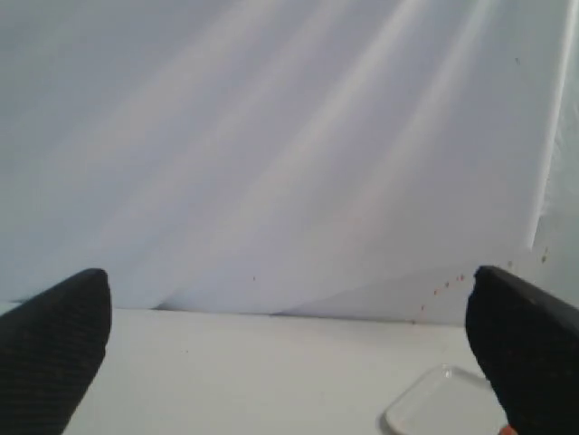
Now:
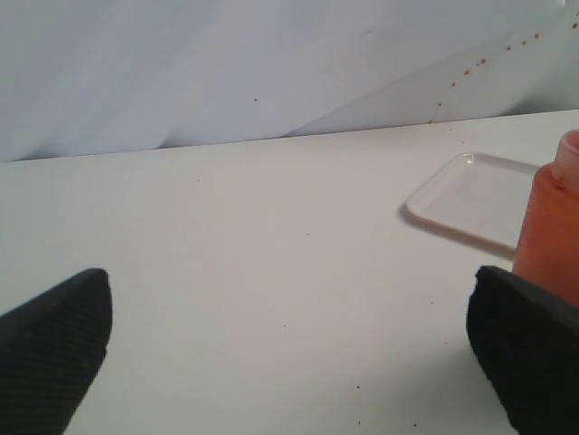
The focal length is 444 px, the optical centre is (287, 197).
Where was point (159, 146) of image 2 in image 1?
[156, 307]
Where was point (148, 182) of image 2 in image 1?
[140, 347]
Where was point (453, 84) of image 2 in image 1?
[435, 292]
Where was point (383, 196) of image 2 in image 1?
[364, 400]
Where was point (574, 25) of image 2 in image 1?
[543, 259]
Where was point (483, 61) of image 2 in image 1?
[462, 277]
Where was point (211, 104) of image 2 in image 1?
[214, 276]
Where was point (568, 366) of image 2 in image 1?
on the gripper
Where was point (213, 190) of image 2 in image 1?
[201, 366]
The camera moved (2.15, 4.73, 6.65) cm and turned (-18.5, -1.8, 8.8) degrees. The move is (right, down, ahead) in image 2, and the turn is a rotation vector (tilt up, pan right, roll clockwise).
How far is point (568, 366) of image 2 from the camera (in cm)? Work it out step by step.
Same point in image 1: it moves with the camera, so can't triangulate
Depth by eye ≈ 7.7 cm
